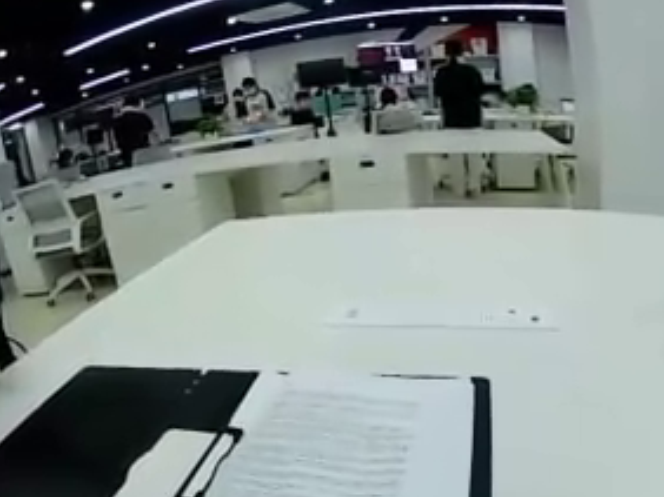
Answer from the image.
pixel (121, 269) range from camera (m):
2.90
pixel (140, 123) / pixel (498, 36) distance (m):
4.71
estimated 3D distance, pixel (121, 269) to pixel (582, 330) (m):
2.87
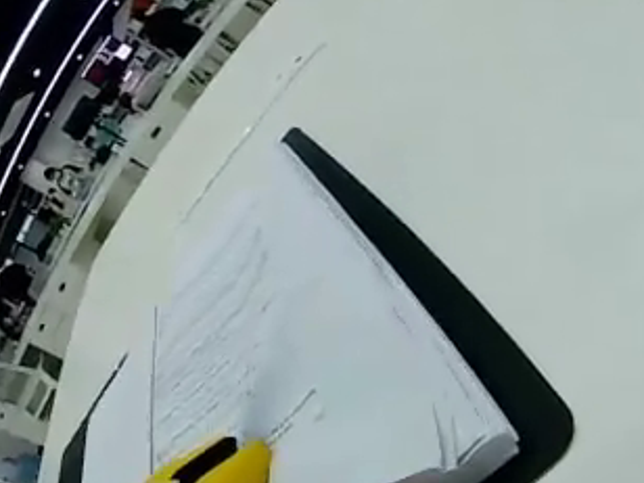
pixel (327, 78) range from camera (m):
0.37
pixel (11, 203) / pixel (325, 387) distance (m):
6.27
estimated 3D distance, pixel (335, 5) to pixel (354, 13) (m):
0.09
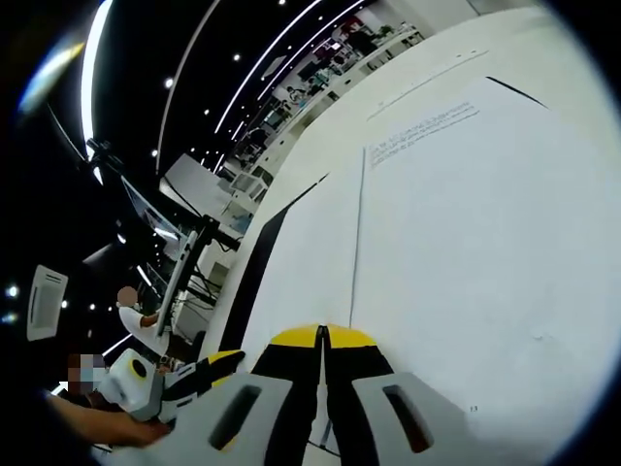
pixel (334, 249) range from camera (m):
0.17
pixel (309, 80) / pixel (458, 196) distance (m):
5.88
estimated 3D distance, pixel (344, 323) to pixel (310, 78) (m):
5.90
